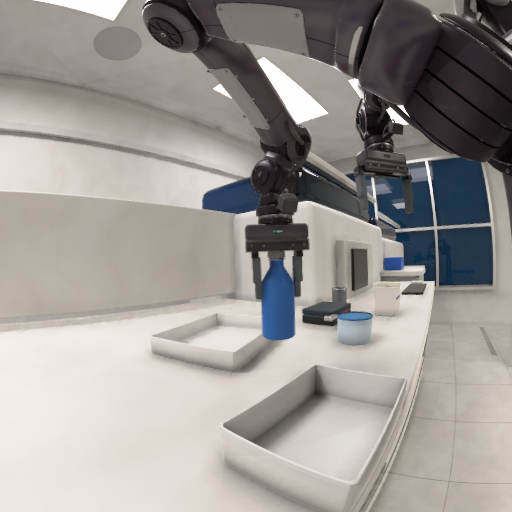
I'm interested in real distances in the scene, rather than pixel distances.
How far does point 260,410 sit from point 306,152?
403 mm

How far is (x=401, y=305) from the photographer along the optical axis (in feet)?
3.478

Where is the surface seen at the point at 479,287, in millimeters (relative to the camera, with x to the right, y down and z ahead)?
(3368, 475, 2788)

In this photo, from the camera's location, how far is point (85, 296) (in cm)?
89.7

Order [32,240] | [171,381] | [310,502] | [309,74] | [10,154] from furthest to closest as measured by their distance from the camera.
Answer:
[309,74]
[10,154]
[32,240]
[171,381]
[310,502]

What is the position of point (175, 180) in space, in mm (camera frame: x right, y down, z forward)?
(-932, -874, 2770)

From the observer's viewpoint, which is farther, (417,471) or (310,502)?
(417,471)

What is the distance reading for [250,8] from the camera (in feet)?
0.467

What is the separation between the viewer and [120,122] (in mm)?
2204

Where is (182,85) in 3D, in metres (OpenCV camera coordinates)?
(-0.771, -1.788, 2.187)

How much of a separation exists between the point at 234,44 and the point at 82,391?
61.3cm

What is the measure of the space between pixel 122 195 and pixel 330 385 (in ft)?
8.338

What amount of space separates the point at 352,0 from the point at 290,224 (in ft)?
1.179

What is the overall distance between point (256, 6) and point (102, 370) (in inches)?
26.18

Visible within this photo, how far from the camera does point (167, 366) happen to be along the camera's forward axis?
528 mm

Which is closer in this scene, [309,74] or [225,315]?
[225,315]

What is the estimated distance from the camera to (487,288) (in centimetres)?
269.6

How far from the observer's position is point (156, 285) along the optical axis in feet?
3.831

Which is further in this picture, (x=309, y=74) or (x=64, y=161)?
(x=309, y=74)

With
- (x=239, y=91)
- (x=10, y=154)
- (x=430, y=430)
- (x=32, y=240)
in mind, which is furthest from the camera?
(x=10, y=154)

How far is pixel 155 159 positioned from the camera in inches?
100.86

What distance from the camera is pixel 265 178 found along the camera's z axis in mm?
426

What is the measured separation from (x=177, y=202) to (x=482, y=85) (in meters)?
2.944
